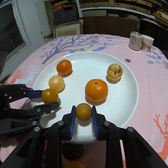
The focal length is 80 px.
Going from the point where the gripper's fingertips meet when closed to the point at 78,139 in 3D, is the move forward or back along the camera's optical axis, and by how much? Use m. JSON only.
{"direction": "back", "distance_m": 0.027}

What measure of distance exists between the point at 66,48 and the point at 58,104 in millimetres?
334

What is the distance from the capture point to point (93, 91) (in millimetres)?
144

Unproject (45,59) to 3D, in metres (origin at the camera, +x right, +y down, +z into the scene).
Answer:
(-0.194, -0.126, 0.352)

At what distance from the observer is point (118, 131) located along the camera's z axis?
0.201 feet

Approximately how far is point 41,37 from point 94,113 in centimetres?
163.5

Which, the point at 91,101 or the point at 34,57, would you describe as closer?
the point at 91,101

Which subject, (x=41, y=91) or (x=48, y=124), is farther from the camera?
(x=41, y=91)

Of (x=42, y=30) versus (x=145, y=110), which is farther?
(x=42, y=30)

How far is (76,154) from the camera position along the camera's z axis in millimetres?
90

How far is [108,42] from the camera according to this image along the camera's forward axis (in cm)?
38.0

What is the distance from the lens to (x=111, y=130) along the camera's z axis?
0.065 m

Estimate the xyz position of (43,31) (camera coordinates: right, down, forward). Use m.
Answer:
(-0.771, -1.019, 1.146)

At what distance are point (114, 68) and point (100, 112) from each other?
0.336 ft

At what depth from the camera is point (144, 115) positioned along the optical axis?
128 mm

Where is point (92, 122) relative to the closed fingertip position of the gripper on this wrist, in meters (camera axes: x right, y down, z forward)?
(0.014, 0.029, 0.009)

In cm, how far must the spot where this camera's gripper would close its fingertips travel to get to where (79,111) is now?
2.1

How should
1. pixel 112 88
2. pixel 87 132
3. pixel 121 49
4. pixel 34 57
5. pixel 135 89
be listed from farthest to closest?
pixel 34 57
pixel 121 49
pixel 112 88
pixel 135 89
pixel 87 132

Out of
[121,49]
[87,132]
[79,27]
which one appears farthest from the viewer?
[79,27]

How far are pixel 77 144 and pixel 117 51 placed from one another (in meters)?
0.360

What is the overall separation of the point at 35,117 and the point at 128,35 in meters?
1.327

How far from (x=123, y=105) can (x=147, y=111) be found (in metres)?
0.069

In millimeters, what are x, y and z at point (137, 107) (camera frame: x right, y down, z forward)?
(123, 52, 144)

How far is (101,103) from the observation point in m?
0.162

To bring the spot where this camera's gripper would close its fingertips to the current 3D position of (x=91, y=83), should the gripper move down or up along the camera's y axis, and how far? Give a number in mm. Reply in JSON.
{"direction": "up", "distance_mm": 44}

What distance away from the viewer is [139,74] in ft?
0.678

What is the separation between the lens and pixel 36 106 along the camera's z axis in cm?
11.6
